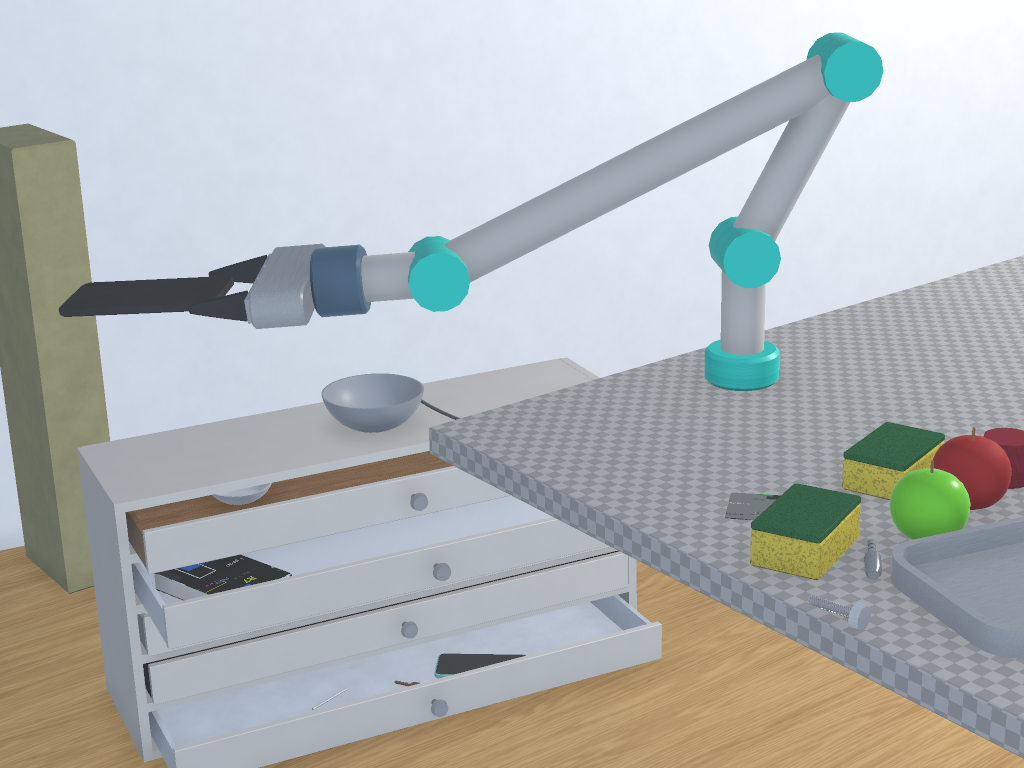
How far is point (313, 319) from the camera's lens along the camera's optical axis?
347.1 centimetres

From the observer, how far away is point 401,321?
356.1cm

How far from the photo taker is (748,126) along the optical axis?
1.637 metres

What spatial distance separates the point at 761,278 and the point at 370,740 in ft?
4.093

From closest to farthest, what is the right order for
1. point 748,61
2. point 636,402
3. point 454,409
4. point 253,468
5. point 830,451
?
point 830,451, point 636,402, point 253,468, point 454,409, point 748,61

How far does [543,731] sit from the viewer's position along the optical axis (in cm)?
264.9

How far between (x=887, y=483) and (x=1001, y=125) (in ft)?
9.452

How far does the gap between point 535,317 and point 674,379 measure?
6.373 ft

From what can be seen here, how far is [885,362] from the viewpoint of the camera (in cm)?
179.9

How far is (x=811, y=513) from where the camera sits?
1.351 meters

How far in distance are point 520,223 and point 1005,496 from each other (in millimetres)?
515

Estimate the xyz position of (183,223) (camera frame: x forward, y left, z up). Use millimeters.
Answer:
(3291, 640, 313)

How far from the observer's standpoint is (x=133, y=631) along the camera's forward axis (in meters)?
2.522

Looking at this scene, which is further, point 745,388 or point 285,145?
point 285,145

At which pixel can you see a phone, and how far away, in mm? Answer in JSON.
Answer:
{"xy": [143, 296], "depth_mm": 1652}

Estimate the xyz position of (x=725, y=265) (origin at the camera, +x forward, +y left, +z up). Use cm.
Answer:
(168.2, -21.3, 11.8)

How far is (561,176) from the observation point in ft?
11.888

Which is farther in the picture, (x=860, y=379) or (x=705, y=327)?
(x=705, y=327)

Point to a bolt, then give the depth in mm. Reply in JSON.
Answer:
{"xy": [854, 613], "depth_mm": 1239}
